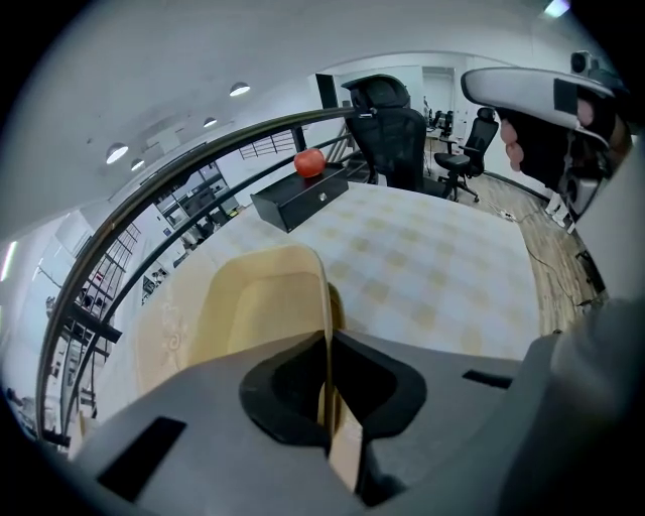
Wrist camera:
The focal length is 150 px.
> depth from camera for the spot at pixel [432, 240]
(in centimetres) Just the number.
25.1
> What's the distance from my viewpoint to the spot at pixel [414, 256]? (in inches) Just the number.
9.3
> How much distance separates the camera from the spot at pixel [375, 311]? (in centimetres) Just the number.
19.2
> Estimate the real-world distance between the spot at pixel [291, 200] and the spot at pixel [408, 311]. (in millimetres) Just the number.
300
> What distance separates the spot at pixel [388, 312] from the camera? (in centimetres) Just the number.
18.7
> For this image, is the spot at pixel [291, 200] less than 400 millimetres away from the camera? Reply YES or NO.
YES
